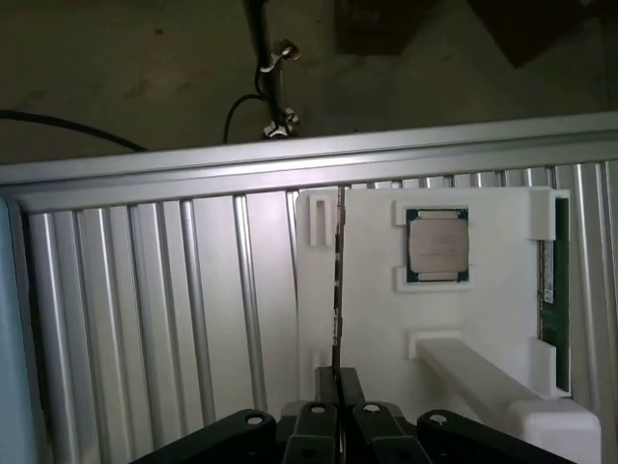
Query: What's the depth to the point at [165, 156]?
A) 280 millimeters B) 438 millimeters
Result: A)
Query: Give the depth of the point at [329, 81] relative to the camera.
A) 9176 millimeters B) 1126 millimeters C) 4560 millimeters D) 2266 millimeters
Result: B)
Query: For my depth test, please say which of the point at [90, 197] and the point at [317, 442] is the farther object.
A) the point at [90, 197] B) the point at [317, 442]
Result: A)
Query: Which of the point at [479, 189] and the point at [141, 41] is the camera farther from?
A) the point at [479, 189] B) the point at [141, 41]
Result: B)
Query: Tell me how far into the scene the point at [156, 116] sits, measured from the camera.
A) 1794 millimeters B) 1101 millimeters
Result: B)
